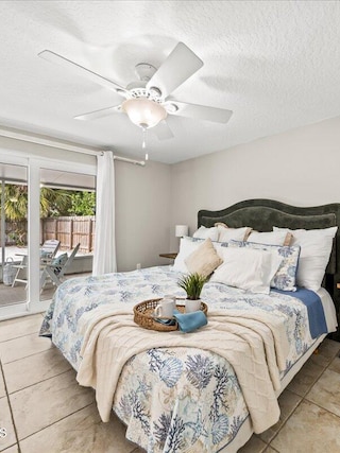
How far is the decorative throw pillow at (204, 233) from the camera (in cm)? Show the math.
Edges: (193, 234), (218, 238)
Real size ≈ 34.7 cm
Apparent size = sqrt((218 - 193)^2 + (238 - 234)^2) = 25 px
Focal length ≈ 250 px
Depth = focal length * real size / apparent size = 250 * 34.7 / 25 = 347.0 cm
